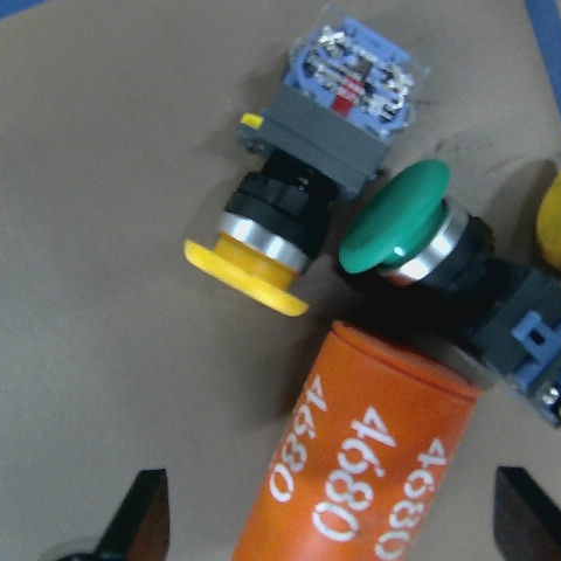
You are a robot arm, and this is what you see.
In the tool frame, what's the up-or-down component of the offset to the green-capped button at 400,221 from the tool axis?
Looks like 7.5cm up.
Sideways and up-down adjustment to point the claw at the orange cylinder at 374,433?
0.8cm right and 2.2cm up, then it's aligned.
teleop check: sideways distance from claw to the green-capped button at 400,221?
Around 1.4cm right.
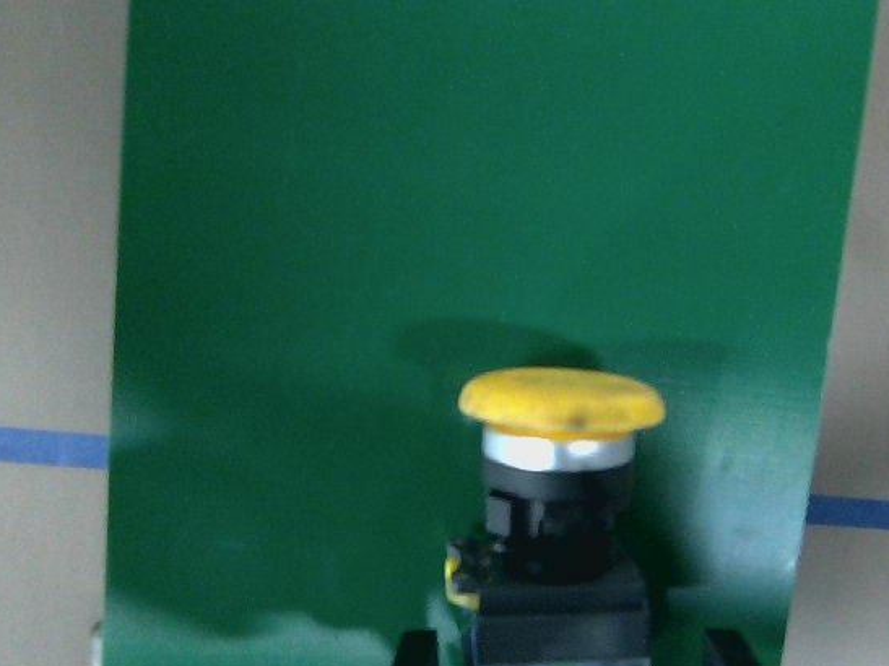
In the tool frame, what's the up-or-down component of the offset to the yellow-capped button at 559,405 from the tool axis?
Looks like 5.8cm up.
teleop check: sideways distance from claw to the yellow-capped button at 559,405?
Around 0.5cm left.
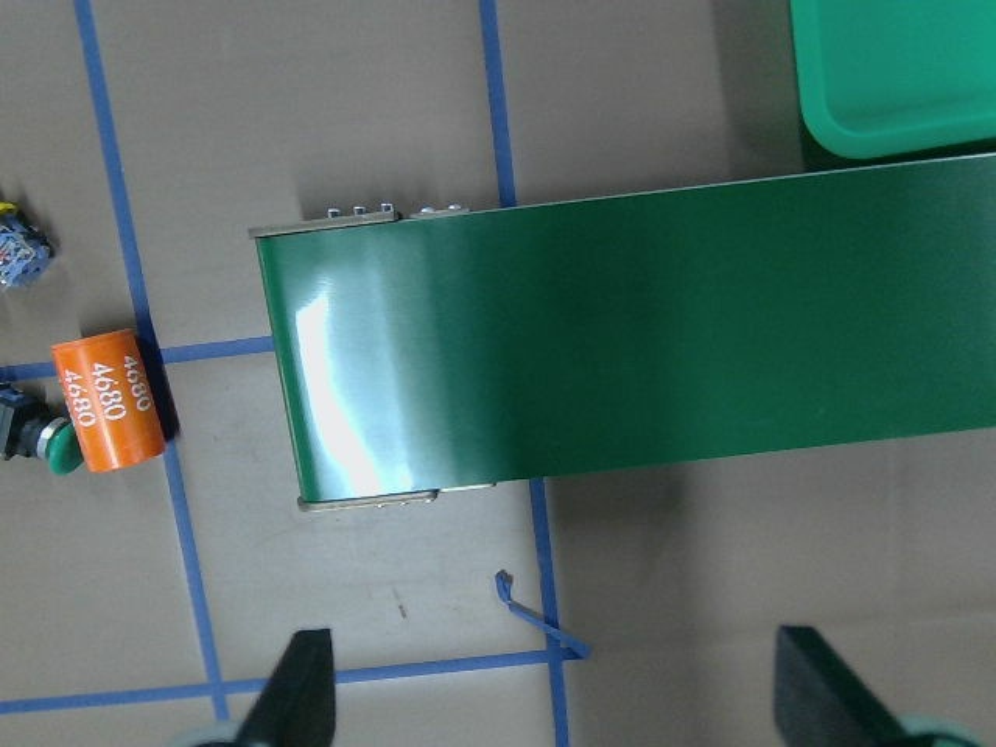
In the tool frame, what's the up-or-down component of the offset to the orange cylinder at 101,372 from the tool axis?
Looks like 3.2cm up.
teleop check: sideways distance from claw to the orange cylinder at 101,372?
Around 24.8cm left.
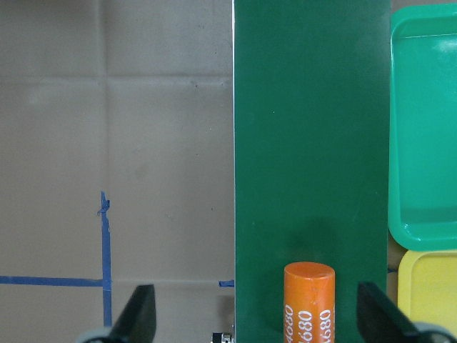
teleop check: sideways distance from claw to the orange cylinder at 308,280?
Around 5.5cm right.
